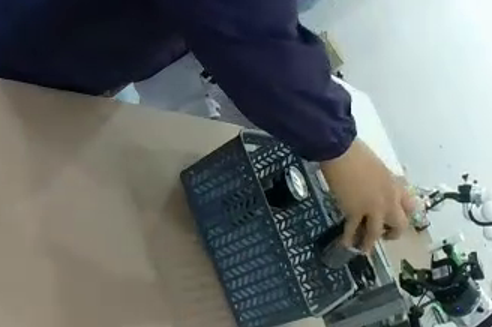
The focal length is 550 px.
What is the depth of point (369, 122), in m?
2.914
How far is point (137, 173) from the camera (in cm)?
75.5
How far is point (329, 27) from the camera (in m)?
4.354
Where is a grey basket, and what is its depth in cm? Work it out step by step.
Position in the image: (276, 281)
Opposite edges: (234, 140), (307, 315)
Apparent size = sqrt((307 - 234)**2 + (315 - 140)**2) = 190 px
Real size ~ 27.3 cm
Distance from the camera = focal length * real size / apparent size = 550 * 27.3 / 190 = 79.0 cm
